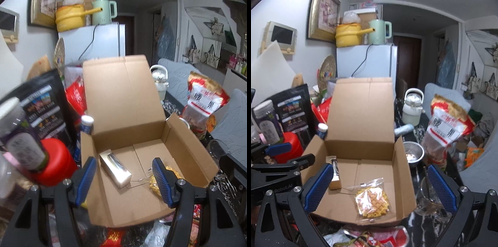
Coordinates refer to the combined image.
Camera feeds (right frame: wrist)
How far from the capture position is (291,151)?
0.250m

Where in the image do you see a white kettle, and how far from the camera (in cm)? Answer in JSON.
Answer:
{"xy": [411, 109], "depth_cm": 54.4}

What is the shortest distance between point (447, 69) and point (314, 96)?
2.012 metres

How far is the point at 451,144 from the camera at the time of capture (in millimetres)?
292

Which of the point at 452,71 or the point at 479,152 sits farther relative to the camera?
the point at 452,71

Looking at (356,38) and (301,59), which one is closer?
(301,59)

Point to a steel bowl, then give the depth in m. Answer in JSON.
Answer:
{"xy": [414, 151], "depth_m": 0.408}

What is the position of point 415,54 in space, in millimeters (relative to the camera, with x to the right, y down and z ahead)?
(1251, -2194, 3096)

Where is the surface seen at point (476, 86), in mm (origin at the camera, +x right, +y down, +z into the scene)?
(1719, -661, 1350)

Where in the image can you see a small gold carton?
(334, 174)

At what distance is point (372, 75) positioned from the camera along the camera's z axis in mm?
932

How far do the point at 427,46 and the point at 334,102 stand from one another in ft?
11.643

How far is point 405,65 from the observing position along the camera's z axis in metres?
3.322

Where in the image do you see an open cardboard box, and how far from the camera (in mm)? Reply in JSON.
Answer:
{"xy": [402, 171], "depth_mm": 251}

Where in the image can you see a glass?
[429,197]

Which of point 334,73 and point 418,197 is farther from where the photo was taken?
point 334,73

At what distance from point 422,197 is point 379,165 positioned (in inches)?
8.35

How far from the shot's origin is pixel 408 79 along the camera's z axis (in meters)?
3.539

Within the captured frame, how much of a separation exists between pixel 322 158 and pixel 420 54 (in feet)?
12.692

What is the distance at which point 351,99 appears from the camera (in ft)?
1.347

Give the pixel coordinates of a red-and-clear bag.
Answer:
(446, 125)

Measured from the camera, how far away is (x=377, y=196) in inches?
10.18

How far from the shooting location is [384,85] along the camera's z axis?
0.425 metres
